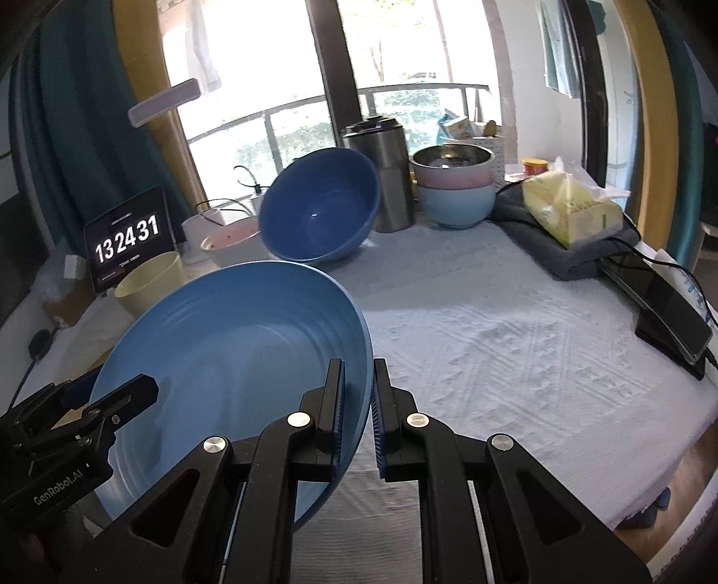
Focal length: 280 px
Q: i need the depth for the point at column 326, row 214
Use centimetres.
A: Around 38.6 centimeters.
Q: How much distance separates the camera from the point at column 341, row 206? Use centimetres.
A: Looks like 38.3 centimeters.
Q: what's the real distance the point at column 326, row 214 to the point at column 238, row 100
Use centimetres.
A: I'd say 187.2 centimeters.
